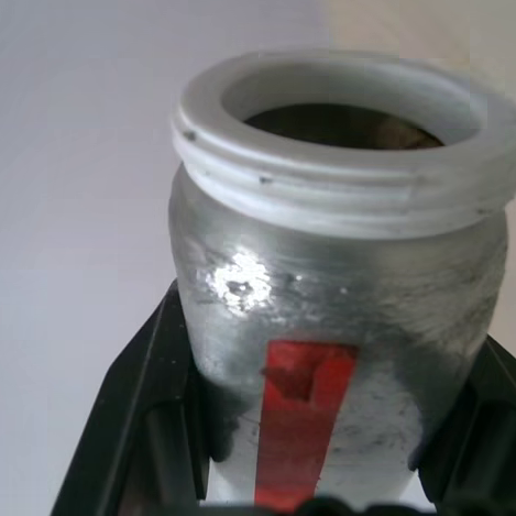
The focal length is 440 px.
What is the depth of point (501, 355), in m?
0.069
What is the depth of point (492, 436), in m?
0.062
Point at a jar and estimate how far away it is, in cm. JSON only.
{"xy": [326, 331], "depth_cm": 5.4}
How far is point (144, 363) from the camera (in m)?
0.063
